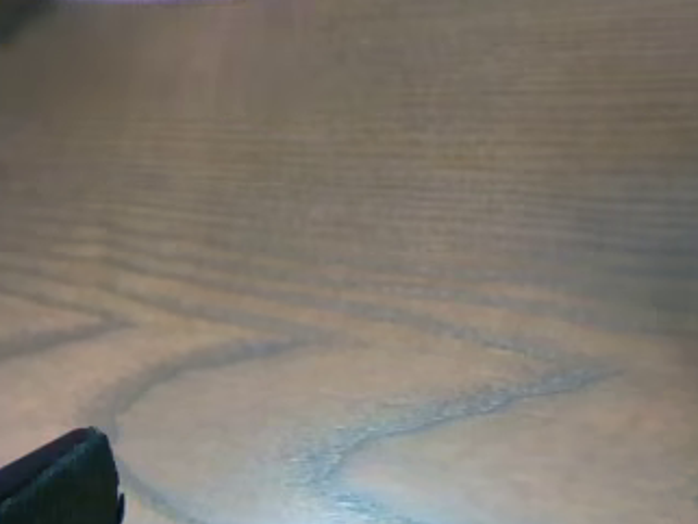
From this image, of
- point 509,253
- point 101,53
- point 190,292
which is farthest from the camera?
point 101,53

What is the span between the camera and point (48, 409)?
31.3 centimetres

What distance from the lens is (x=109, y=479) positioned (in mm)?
104

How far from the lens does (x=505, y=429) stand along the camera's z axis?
0.237 m

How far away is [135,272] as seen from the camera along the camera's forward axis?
1.035 feet

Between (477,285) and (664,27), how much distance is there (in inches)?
4.81

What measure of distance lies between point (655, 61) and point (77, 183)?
0.259 metres

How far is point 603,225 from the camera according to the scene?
241 mm

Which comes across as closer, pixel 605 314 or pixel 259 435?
pixel 605 314

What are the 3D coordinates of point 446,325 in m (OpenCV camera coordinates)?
(0.036, 0.023, 0.254)

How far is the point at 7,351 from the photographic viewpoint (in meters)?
0.330

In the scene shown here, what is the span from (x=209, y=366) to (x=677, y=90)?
207 millimetres

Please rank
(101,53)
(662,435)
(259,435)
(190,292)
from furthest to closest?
(101,53)
(190,292)
(259,435)
(662,435)

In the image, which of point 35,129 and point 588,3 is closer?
point 588,3

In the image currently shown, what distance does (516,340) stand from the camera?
0.243m

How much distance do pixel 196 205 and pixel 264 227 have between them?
0.036 metres

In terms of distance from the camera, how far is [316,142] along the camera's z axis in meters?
0.298

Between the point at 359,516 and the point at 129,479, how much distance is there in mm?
96

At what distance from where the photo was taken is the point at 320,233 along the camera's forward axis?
28.5cm

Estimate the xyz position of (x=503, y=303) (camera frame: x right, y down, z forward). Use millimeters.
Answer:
(56, 15, 248)

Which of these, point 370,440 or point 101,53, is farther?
point 101,53

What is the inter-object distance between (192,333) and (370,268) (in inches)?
3.09

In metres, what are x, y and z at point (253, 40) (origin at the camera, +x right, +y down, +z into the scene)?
(-0.043, -0.102, 0.327)
